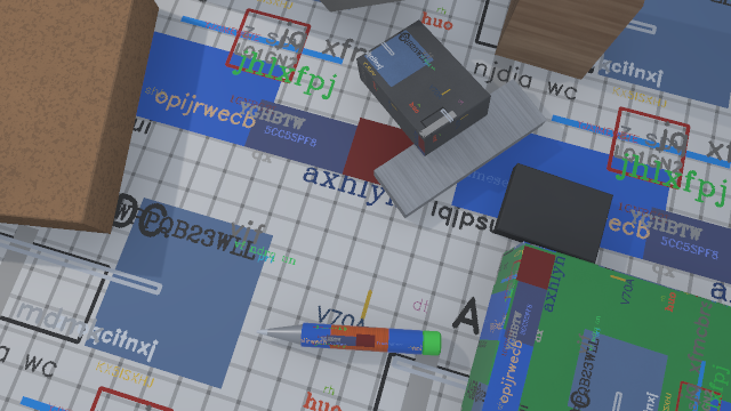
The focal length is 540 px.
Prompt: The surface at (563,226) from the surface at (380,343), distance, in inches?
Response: 5 in

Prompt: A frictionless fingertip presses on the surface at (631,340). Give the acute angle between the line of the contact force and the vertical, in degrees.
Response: 0 degrees

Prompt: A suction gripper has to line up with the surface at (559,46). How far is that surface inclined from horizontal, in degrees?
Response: 90 degrees

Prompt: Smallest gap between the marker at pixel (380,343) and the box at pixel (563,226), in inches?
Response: 3 in

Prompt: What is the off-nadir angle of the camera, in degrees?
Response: 13 degrees

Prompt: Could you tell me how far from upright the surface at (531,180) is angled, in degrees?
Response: 90 degrees

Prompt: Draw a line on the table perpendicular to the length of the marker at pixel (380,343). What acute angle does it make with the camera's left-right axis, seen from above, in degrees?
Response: 85 degrees

